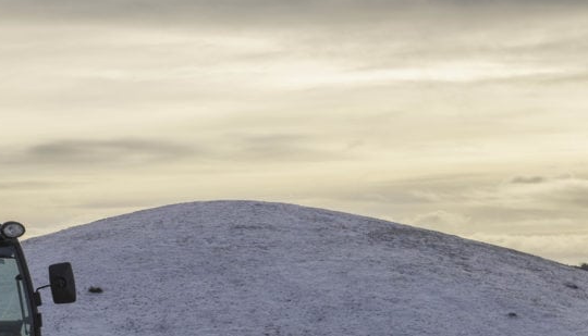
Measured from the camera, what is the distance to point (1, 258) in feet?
43.4

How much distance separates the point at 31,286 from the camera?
13363 millimetres

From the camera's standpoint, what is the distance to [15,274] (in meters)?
13.2

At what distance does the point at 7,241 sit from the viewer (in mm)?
13344

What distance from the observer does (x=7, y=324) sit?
42.3 feet
